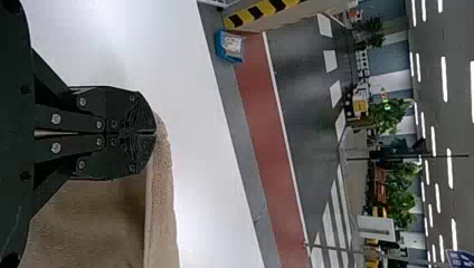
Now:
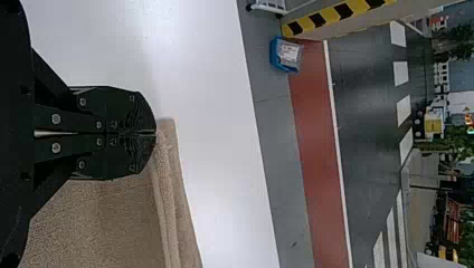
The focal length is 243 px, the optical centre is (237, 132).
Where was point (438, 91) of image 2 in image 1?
[361, 75]
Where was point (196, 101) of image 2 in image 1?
[172, 77]
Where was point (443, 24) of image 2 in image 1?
[359, 16]
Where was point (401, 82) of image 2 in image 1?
[331, 68]
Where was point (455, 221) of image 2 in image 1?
[382, 185]
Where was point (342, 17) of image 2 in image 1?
[277, 9]
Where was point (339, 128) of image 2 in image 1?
[283, 113]
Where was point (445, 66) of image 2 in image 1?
[364, 53]
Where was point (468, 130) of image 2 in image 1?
[385, 106]
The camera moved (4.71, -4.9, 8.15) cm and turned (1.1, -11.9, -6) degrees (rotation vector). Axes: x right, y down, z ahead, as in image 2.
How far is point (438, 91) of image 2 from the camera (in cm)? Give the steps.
Match in image 1: (361, 75)
Lens distortion: small
Without the rotation = (361, 75) rotated by (-1.1, 11.9, 6) degrees = (439, 90)
Shift in x = 439 - 438 = 1 px, too small to triangulate
Estimated depth ≈ 1159.0 cm
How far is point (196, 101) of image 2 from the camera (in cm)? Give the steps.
Match in image 1: (172, 77)
Lens distortion: small
Without the rotation = (172, 77) rotated by (-1.1, 11.9, 6) degrees = (230, 80)
Shift in x = 230 - 196 = 34 px
Pixels from centre = 230 - 237 = -7 px
Depth = (focal length × move right - pixels from centre × move ahead) / shift = (243 × 4.71 - (-7) × 8.15) / 34 = (1144.53 - (-57.05)) / 34 = 1201.58 / 34 = 35.3 cm
